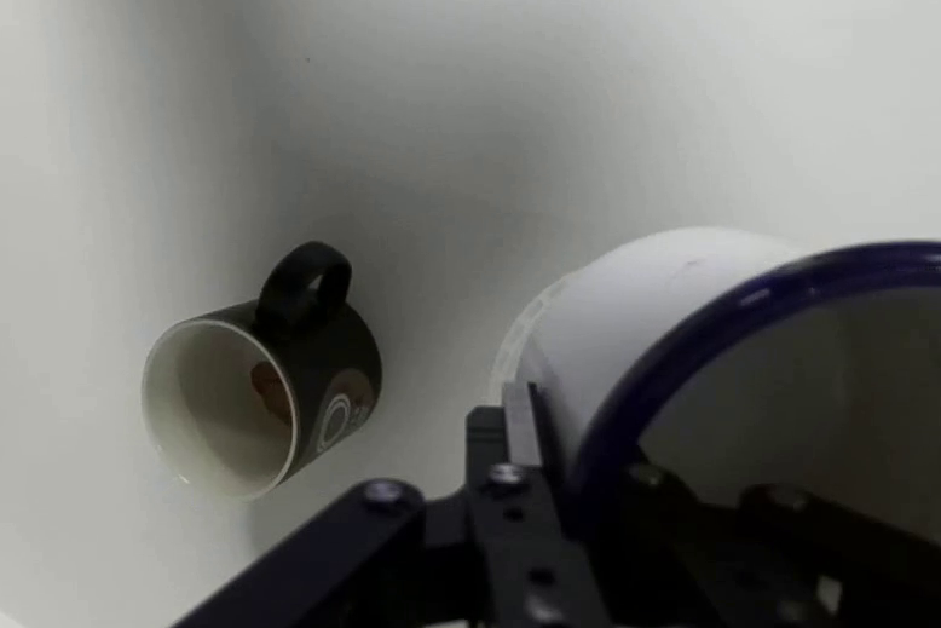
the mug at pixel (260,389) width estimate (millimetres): 81
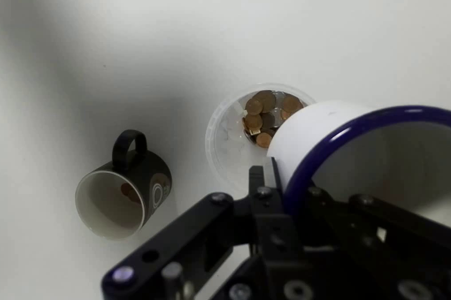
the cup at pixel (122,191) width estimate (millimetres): 81
